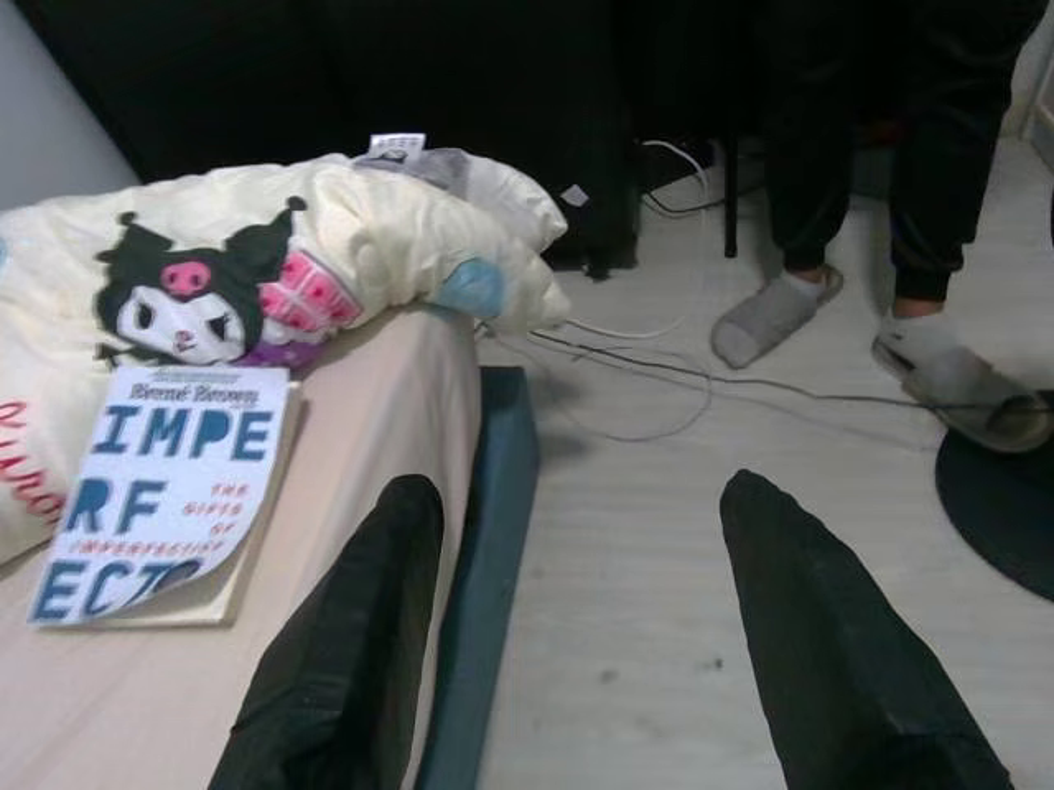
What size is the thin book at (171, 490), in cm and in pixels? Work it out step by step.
True size ≈ 19.5 cm
Edges: (129, 610), (215, 367)
Size in the image = √((215 - 129)² + (610 - 367)²) = 258 px
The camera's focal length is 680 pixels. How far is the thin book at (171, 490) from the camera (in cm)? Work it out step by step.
Depth = focal length × true size / size in the image = 680 × 19.5 / 258 = 51.4 cm
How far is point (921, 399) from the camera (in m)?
1.007
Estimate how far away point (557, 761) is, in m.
0.788
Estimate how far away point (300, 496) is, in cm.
52.3
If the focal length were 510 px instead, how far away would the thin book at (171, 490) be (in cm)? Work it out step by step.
Depth = focal length × true size / size in the image = 510 × 19.5 / 258 = 38.5 cm
